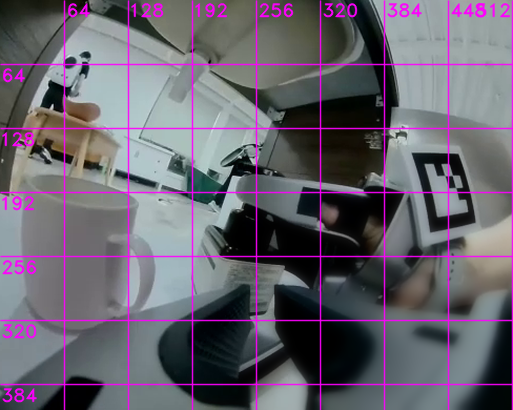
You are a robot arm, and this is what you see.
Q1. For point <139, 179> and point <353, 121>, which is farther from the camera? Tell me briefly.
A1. That's point <139, 179>.

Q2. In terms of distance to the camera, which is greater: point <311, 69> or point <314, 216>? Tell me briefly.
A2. Point <311, 69> lies farther out.

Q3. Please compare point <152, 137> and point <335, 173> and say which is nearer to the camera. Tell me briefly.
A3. Point <335, 173> sits closer.

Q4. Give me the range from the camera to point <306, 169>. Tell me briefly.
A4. Maybe 47 cm.

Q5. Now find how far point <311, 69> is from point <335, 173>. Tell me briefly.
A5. Best guess: 27 cm.

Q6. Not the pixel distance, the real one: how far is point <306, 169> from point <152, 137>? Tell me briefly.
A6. Estimated: 379 cm.

